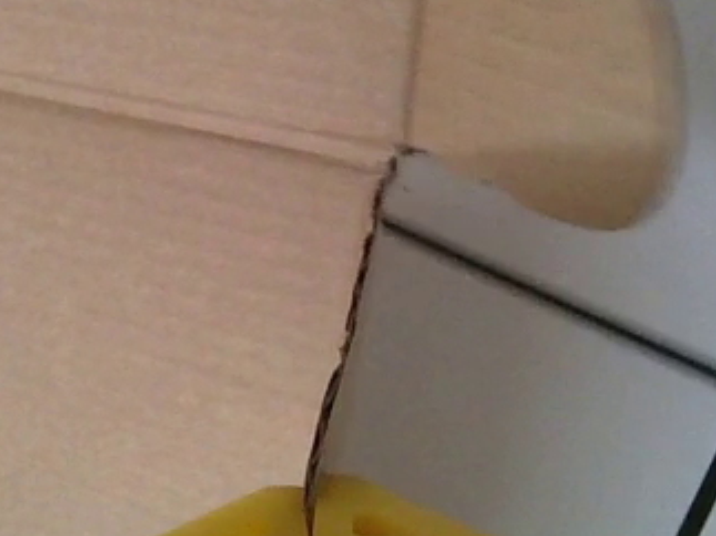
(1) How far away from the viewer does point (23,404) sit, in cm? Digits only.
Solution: 15.3
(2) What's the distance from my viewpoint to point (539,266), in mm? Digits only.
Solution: 213
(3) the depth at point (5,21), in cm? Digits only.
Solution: 13.5
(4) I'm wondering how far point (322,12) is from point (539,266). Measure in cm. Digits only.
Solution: 11.3
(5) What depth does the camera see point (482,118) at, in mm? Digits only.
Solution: 110
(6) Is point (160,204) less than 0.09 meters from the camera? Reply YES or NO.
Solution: NO.
